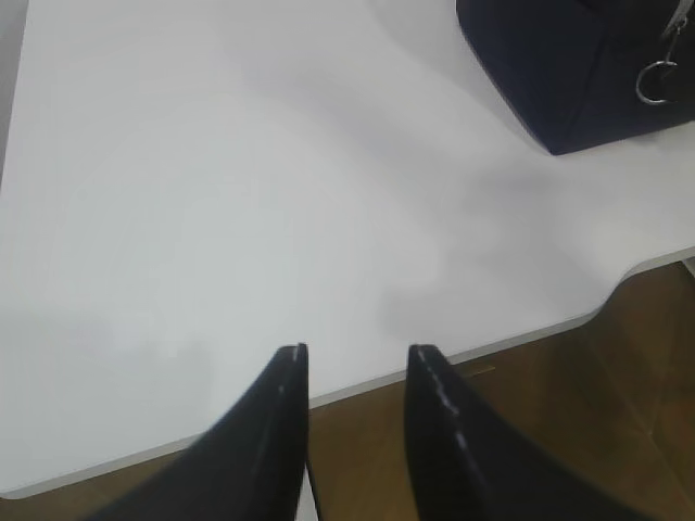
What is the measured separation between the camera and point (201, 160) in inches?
19.24

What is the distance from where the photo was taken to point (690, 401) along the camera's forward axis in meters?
1.128

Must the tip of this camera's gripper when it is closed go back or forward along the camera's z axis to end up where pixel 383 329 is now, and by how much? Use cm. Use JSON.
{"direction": "forward", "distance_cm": 26.2}

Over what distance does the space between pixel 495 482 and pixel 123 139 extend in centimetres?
51.4

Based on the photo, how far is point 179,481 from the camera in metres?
0.068

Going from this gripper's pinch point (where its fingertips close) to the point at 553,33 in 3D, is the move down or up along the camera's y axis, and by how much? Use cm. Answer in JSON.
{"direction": "up", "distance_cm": 19.4}

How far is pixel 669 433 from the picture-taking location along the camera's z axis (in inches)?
42.98

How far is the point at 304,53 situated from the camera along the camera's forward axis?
1.880ft

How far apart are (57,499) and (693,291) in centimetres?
136.6

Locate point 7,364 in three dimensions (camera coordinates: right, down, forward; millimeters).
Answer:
(-241, 86, 381)

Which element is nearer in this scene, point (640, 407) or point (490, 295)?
point (490, 295)

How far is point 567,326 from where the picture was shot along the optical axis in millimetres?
386

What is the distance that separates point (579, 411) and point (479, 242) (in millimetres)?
875

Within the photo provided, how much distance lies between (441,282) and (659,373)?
100.5 centimetres

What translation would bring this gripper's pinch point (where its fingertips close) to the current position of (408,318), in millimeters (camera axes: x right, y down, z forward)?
(42, 19, 266)

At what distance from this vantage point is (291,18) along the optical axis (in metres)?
0.612

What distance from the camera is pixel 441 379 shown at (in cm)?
9.9

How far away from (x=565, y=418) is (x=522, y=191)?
0.843 metres

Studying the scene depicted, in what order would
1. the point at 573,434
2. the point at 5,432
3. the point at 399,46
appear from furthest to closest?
the point at 573,434 → the point at 399,46 → the point at 5,432

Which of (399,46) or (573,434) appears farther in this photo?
(573,434)

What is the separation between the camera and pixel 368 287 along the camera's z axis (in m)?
0.402

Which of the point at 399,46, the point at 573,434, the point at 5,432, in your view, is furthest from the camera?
the point at 573,434

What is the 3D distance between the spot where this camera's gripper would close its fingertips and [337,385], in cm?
24.9

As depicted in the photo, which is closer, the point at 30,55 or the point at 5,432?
the point at 5,432

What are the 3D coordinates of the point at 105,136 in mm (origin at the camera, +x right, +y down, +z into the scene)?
(-230, -102, 513)

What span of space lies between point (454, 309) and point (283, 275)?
0.131 metres

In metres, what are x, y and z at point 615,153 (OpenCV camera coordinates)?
(0.231, -0.077, 0.466)
